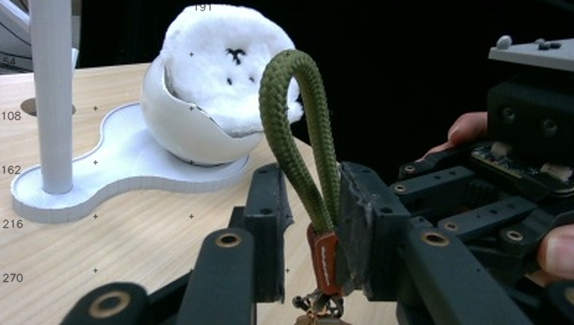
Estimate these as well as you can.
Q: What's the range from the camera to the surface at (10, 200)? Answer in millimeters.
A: 245
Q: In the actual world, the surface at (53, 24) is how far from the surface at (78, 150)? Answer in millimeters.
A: 167
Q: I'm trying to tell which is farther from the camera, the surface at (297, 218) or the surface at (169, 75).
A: surface at (297, 218)
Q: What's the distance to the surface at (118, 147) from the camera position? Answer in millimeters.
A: 318
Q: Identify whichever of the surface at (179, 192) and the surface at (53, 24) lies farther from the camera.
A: surface at (179, 192)
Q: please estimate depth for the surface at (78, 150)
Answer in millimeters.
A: 316
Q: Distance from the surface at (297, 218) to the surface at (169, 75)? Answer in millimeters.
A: 191
